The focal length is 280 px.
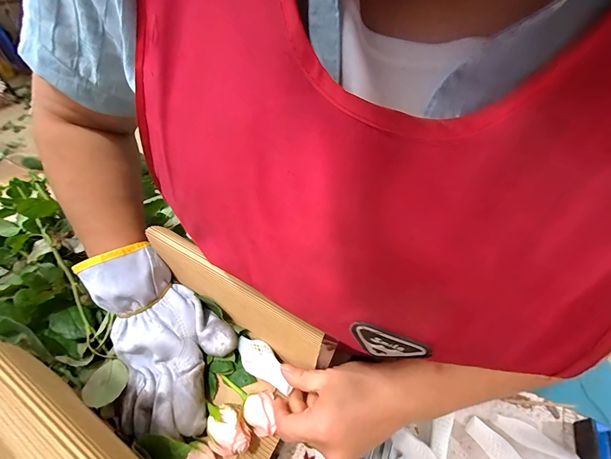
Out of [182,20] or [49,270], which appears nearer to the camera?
[182,20]

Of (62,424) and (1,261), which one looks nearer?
(62,424)

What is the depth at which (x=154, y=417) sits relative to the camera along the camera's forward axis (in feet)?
0.873

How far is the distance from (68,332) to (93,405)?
0.381ft

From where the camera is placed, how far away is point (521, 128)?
11.0 centimetres

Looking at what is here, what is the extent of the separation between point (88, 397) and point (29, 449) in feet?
0.173

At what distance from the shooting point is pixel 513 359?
15.1 centimetres

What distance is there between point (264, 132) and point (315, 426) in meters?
0.219

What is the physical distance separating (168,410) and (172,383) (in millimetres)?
24

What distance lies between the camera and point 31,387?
232mm

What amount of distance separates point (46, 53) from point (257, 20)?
200 millimetres

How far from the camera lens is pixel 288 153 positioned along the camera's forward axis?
0.442ft

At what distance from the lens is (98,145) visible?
0.270 meters

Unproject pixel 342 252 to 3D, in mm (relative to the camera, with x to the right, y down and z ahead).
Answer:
(18, 11, 134)

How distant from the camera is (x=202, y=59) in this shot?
14.4 centimetres

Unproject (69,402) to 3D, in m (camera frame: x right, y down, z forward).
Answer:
(-0.215, 0.157, 0.251)

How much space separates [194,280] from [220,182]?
175mm

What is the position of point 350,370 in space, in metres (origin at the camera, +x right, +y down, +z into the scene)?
(0.041, 0.127, 0.249)

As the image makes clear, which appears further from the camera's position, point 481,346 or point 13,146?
point 13,146

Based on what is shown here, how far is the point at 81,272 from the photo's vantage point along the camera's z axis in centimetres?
28.1

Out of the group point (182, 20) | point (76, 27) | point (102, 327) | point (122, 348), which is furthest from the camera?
point (102, 327)

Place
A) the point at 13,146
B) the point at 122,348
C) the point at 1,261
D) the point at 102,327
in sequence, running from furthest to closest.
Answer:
the point at 13,146 → the point at 1,261 → the point at 102,327 → the point at 122,348

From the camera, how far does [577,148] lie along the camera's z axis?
10.8cm
